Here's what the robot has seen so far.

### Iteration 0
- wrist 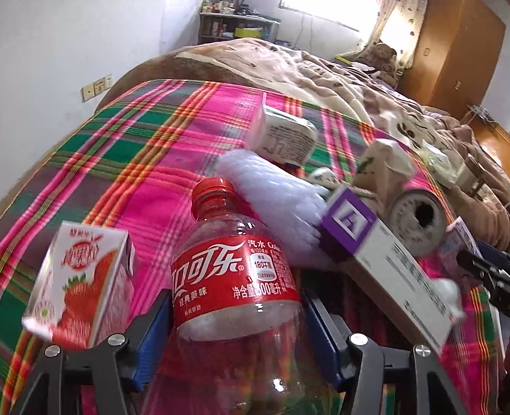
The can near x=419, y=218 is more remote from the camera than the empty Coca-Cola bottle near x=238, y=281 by 4.6cm.
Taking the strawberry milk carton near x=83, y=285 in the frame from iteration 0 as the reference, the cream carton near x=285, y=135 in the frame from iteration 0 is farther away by 11.7cm.
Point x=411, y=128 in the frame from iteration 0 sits 68.7cm from the camera.

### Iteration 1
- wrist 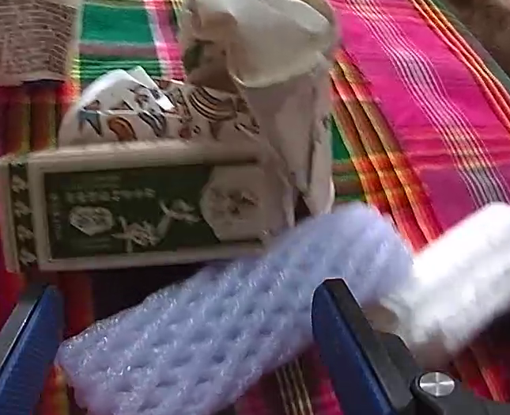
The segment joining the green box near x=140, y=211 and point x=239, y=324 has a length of 3.9cm.
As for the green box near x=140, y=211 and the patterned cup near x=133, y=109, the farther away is the patterned cup.

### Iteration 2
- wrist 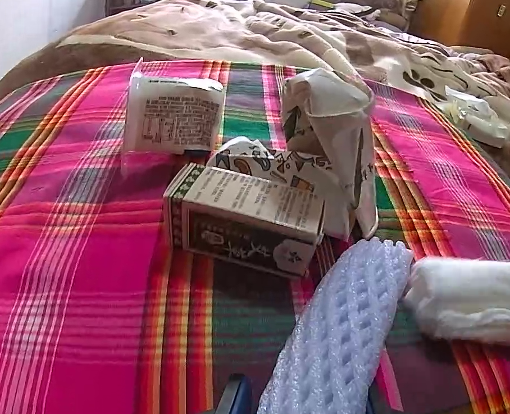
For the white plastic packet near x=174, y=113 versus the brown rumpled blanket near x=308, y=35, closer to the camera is the white plastic packet.

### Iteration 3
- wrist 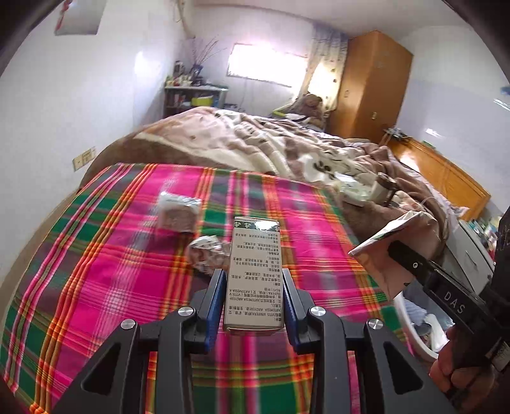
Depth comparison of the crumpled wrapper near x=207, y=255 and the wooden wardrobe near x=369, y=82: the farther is the wooden wardrobe.
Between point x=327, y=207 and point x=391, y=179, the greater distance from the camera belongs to point x=391, y=179.
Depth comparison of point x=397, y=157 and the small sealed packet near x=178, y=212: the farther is point x=397, y=157.
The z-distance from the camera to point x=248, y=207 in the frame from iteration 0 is 13.9cm.
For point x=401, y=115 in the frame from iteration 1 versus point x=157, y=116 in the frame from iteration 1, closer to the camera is point x=157, y=116 in the frame from iteration 1.
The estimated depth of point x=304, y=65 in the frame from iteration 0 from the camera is 93.2cm.
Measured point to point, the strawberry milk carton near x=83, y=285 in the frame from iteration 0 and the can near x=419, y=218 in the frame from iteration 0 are 20.5cm apart.
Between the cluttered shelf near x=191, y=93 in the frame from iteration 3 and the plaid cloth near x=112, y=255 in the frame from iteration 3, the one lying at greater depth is the cluttered shelf.
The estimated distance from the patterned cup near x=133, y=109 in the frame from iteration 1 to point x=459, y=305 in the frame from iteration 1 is 12.2cm.
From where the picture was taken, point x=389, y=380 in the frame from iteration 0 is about 5.6cm away.
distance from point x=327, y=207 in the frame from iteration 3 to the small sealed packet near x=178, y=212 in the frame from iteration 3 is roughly 31.7cm
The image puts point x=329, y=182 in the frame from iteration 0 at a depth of 18.6cm.
